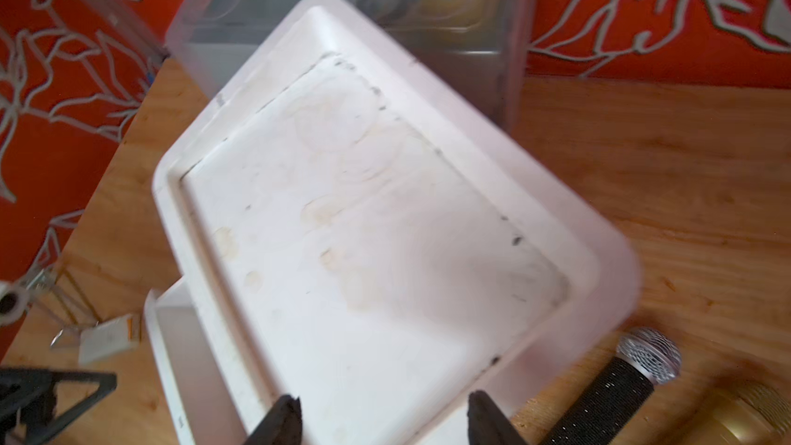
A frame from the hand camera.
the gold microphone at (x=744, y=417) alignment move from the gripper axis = right: 32 centimetres and down: 17 centimetres
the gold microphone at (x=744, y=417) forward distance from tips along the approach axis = 12 centimetres
